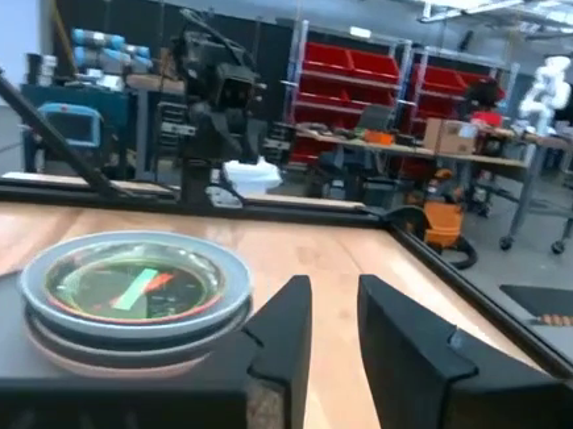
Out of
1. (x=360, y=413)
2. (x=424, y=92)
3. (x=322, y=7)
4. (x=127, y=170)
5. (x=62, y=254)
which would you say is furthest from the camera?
(x=322, y=7)

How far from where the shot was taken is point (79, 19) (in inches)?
127.45

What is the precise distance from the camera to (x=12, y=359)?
0.32m

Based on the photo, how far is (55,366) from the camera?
31.5cm

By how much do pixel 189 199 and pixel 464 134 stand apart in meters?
3.00

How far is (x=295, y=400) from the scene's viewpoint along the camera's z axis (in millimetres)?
66

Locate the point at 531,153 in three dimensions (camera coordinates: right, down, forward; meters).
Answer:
(1.928, -0.482, 3.326)

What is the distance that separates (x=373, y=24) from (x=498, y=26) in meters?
1.50

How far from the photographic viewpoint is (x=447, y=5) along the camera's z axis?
489.7 cm

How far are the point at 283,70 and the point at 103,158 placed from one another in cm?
185.4

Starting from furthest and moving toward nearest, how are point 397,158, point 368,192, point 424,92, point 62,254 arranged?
point 424,92 → point 397,158 → point 368,192 → point 62,254

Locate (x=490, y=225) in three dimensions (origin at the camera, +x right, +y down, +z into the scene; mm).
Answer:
(1952, 107, 4049)

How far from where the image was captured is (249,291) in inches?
14.46

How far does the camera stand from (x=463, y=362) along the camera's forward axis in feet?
0.20

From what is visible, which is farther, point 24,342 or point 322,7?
point 322,7

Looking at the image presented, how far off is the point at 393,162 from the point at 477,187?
3.743 ft

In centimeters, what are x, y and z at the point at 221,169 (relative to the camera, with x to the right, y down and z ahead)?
(-11.7, -8.2, 77.7)

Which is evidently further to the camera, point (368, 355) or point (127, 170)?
point (127, 170)

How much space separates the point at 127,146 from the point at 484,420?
9.396 feet

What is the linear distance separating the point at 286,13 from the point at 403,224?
4.27 m

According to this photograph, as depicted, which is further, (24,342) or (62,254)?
(62,254)

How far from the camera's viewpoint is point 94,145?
2464 mm

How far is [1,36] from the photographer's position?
405.1 centimetres
